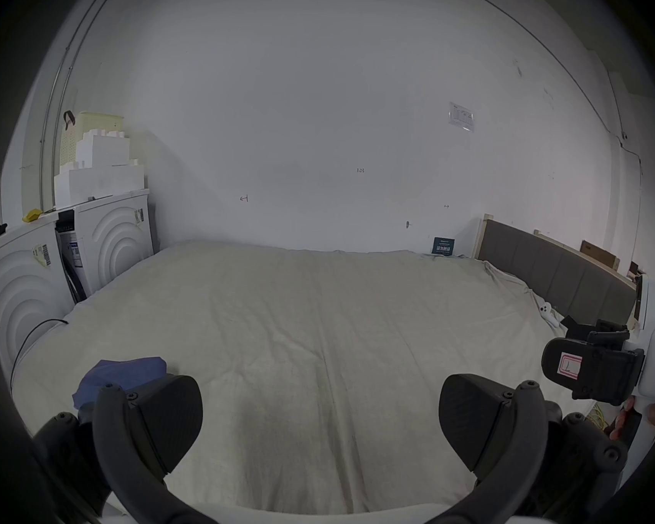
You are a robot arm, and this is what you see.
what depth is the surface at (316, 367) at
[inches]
I'd say 16.8 in.
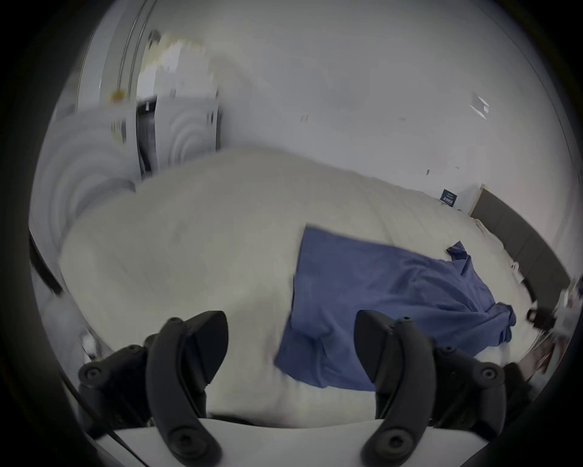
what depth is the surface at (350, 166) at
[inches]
I'd say 43.7 in.
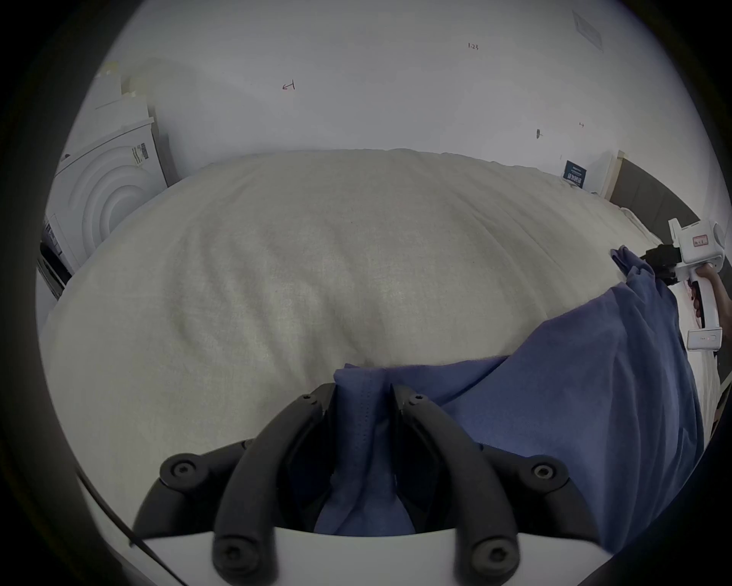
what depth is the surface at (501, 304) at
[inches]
I'd say 5.4 in.
